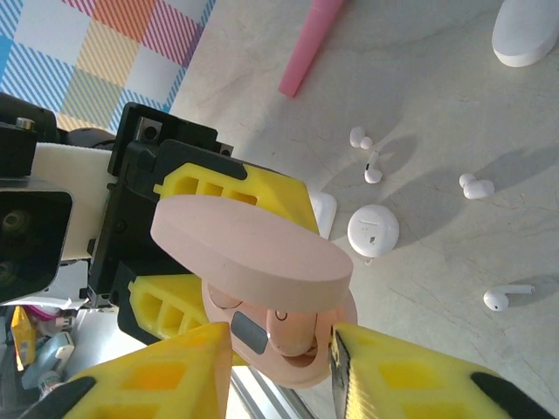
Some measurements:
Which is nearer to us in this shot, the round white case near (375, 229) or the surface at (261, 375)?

The round white case near (375, 229).

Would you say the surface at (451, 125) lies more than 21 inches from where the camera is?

No.

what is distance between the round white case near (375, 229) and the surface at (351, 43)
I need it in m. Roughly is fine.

0.23 metres.

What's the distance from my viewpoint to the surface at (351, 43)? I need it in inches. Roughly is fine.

16 inches.

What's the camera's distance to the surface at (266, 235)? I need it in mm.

90 millimetres.

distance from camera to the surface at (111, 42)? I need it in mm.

609 millimetres.

